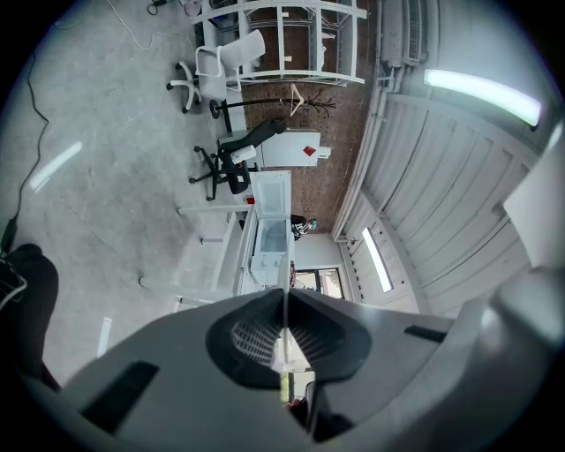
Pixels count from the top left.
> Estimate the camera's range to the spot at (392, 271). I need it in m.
1.76 m
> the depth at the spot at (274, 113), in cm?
172 cm
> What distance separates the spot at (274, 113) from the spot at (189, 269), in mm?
2377 mm
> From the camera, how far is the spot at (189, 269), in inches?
41 in
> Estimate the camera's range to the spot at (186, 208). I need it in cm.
96 cm
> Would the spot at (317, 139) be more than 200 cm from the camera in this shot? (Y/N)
N
